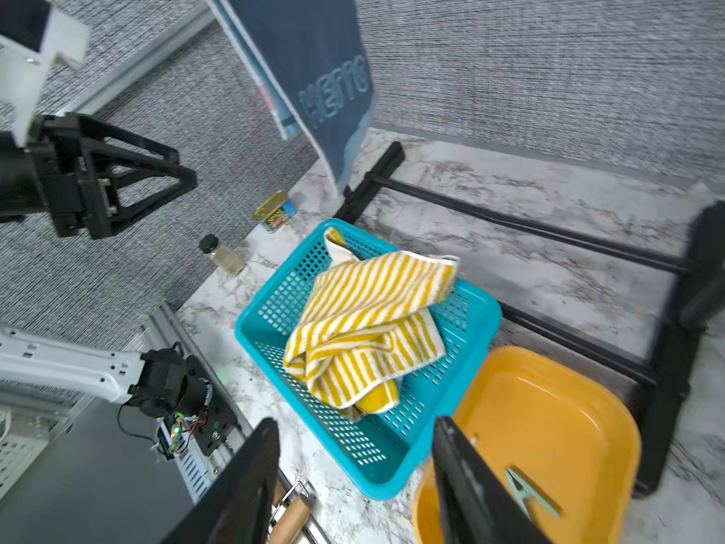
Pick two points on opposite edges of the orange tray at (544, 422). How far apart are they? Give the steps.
Actual span ≈ 13.5 cm
Edges: (522, 473), (614, 395)
Span in pixels = sqrt((614 - 522)^2 + (473 - 395)^2) = 121 px
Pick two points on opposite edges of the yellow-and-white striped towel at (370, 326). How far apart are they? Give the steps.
Actual span ≈ 22.9 cm
Edges: (303, 311), (443, 344)
Span in pixels = sqrt((443 - 303)^2 + (344 - 311)^2) = 144 px
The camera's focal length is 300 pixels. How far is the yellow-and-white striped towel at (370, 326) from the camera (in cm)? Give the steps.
Depth = focal length * actual span / span in pixels = 300 * 22.9 / 144 = 47.7 cm
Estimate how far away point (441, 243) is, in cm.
59.0
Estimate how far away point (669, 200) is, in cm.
48.1
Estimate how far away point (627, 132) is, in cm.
49.5
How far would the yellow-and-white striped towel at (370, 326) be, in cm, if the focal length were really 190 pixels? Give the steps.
Depth = focal length * actual span / span in pixels = 190 * 22.9 / 144 = 30.2 cm
